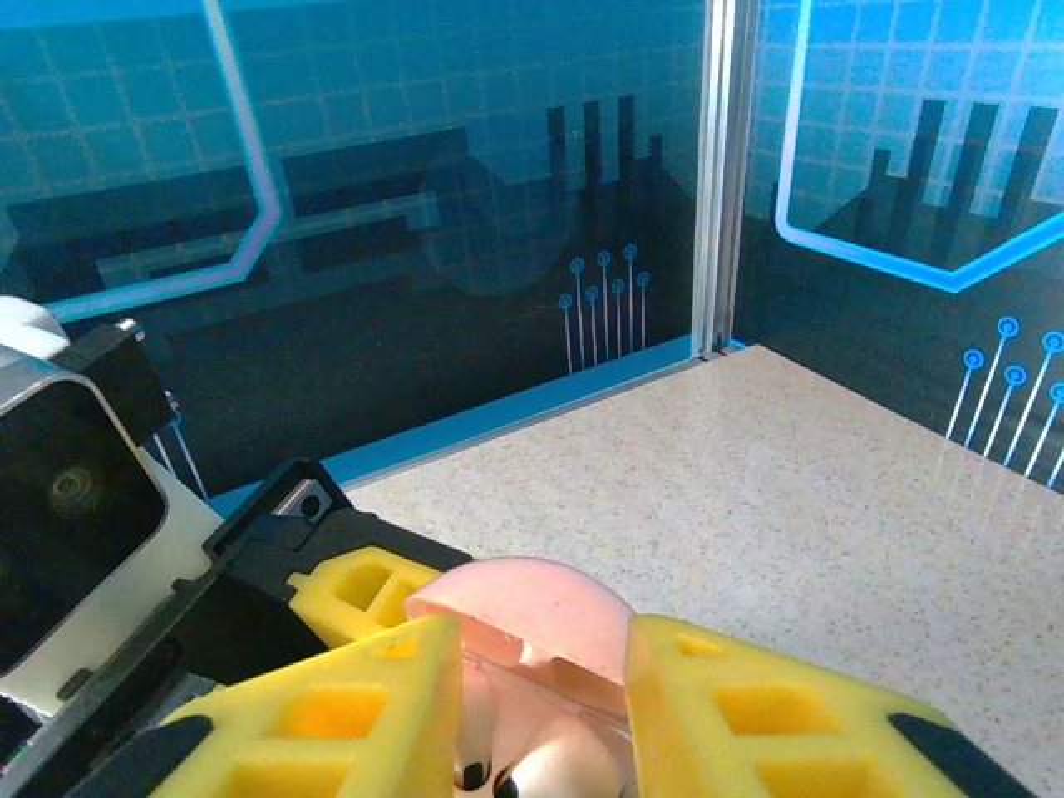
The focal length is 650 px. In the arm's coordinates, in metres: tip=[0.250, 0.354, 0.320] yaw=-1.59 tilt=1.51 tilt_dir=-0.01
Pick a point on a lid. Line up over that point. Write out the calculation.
Lid: pixel (529, 602)
Where the gripper would land: (547, 682)
Gap right in the picture ≈ -0.002 m
Gap up in the picture ≈ 0.009 m
Picture right, in the arm's axes = (cos(yaw), sin(yaw)) = (cos(-1.59), sin(-1.59)) = (-0.019, -1.000)
Picture up, in the arm's axes = (-sin(yaw), cos(yaw)) = (1.000, -0.019)
Move = gap right * picture right + gap up * picture up = -0.002 * (-0.019, -1.000) + 0.009 * (1.000, -0.019) = (0.009, 0.002) m
Goal = tip + move = (0.250, 0.354) + (0.009, 0.002) = (0.259, 0.356) m
Distance to move = sqrt(0.009^2 + 0.002^2) = 0.009 m
Lined up before moving (within 0.02 m)? 0.009 < 0.02, so yes
